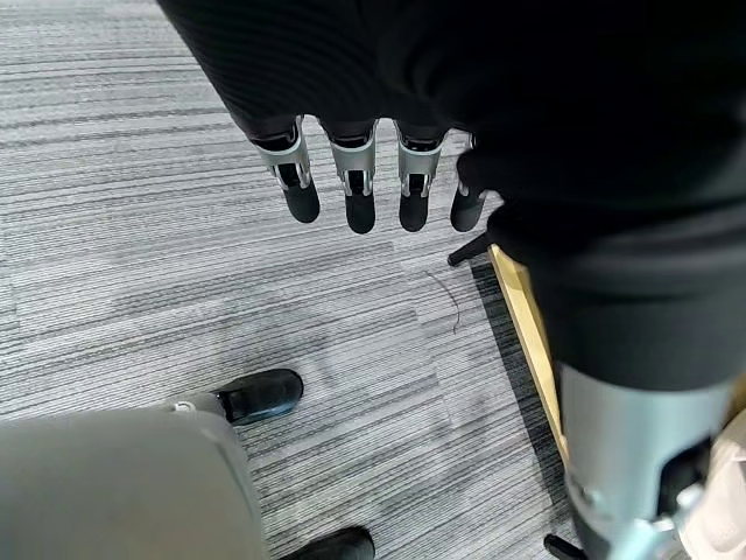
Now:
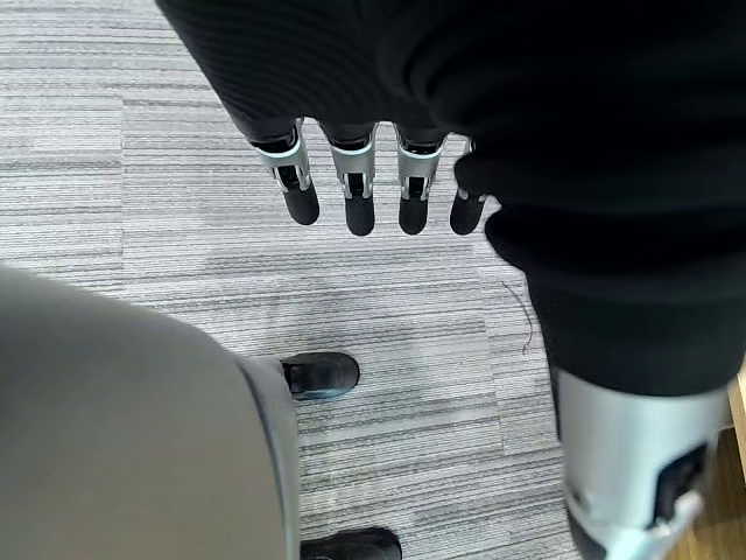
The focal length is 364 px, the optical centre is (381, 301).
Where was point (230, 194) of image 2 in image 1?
[129, 227]
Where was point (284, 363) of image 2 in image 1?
[221, 392]
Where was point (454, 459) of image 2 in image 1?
[408, 444]
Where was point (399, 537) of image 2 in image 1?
[369, 530]
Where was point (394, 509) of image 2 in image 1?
[360, 505]
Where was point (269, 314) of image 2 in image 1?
[196, 345]
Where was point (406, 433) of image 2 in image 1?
[359, 431]
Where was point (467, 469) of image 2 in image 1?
[422, 450]
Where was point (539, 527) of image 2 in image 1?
[494, 486]
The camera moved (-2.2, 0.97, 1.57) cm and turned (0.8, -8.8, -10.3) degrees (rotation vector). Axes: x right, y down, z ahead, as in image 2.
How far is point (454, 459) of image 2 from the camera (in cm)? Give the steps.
Match in image 1: (408, 444)
Lens distortion: small
Corrected for the turn = (408, 444) rotated by (-0.8, 8.8, 10.3) degrees = (438, 460)
Shift in x = 438 - 454 = -16 px
Pixels from centre = 438 - 381 = 57 px
Depth = (focal length * move right - pixels from centre * move ahead) / shift = (364 * (-2.2) - 57 * 1.57) / (-16) = (-800.8 - 89.49) / (-16) = -890.29 / (-16) = 55.6 cm
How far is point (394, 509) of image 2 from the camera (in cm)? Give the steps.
Match in image 1: (360, 505)
Lens distortion: small
Corrected for the turn = (360, 505) rotated by (-0.8, 8.8, 10.3) degrees = (379, 509)
Shift in x = 379 - 394 = -15 px
Pixels from centre = 379 - 381 = -2 px
Depth = (focal length * move right - pixels from centre * move ahead) / shift = (364 * (-2.2) - (-2) * 1.57) / (-15) = (-800.8 - (-3.14)) / (-15) = -797.66 / (-15) = 53.2 cm
